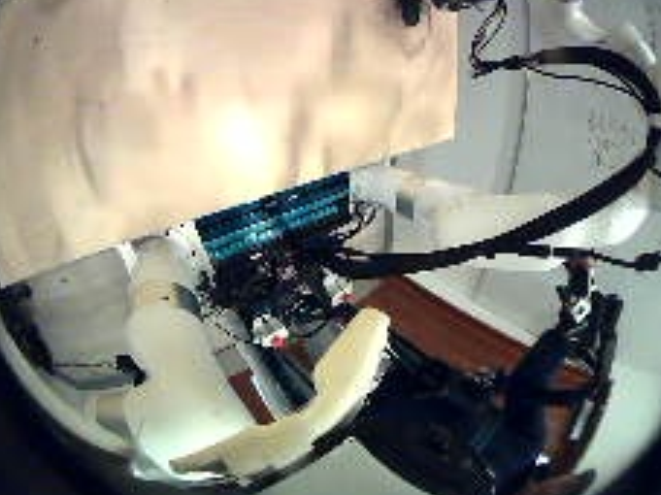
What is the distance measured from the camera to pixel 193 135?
0.766 ft

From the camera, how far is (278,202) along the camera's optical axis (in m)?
0.419

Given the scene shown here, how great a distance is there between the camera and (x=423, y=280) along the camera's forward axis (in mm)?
1698

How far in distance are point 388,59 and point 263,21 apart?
0.871 feet

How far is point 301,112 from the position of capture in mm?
293

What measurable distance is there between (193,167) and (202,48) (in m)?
0.154

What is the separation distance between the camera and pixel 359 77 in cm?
30.9

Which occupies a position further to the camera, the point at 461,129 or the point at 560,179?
the point at 461,129

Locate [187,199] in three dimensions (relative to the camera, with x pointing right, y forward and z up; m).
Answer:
(-0.198, 0.275, 0.052)

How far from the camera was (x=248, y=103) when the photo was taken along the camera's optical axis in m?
0.247

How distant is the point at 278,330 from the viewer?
0.601 meters

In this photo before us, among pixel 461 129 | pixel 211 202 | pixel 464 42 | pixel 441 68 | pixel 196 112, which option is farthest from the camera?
pixel 461 129

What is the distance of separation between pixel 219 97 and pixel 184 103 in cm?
4.6

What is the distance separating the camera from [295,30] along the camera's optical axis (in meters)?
0.211

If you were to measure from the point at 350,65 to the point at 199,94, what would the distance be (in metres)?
0.253

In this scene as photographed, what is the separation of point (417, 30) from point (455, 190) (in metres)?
0.390

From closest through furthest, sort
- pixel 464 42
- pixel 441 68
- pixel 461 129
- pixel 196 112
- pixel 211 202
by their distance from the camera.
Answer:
1. pixel 196 112
2. pixel 211 202
3. pixel 441 68
4. pixel 464 42
5. pixel 461 129

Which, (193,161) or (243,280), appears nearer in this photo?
(193,161)

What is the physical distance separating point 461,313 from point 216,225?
5.352 feet

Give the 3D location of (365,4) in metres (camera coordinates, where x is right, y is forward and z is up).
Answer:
(0.050, 0.223, 0.414)

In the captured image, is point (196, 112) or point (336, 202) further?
point (336, 202)

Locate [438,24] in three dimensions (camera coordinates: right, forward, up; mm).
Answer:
(275, 323, 551)

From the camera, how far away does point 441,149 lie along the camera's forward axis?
108.7cm
